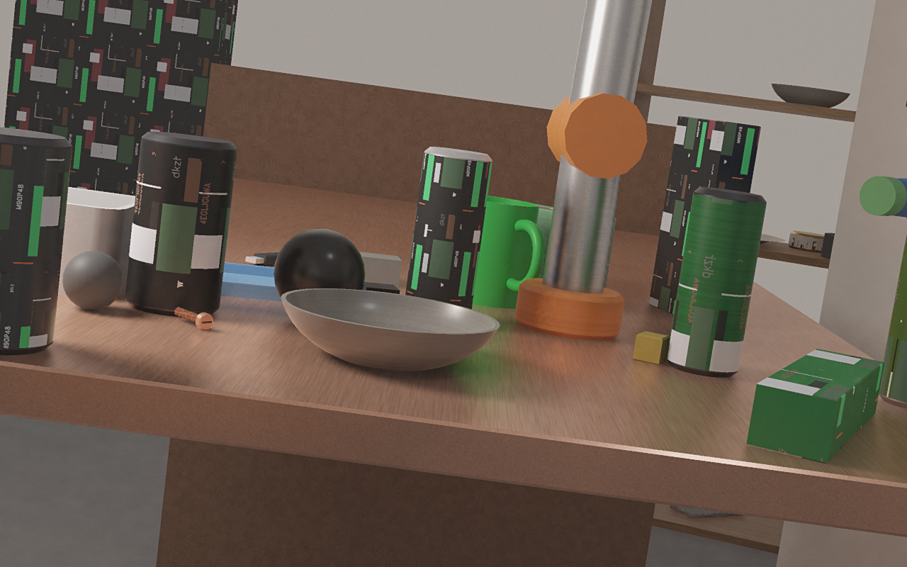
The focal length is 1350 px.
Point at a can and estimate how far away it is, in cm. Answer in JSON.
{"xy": [716, 281], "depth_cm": 96.7}
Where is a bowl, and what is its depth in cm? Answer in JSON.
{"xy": [390, 315], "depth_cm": 93.9}
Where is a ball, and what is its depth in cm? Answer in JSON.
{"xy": [319, 263], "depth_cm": 95.7}
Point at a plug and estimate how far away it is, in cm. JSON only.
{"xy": [263, 259], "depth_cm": 121.9}
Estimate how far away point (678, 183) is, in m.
1.284
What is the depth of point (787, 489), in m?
0.741
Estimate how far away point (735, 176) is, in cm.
122.1
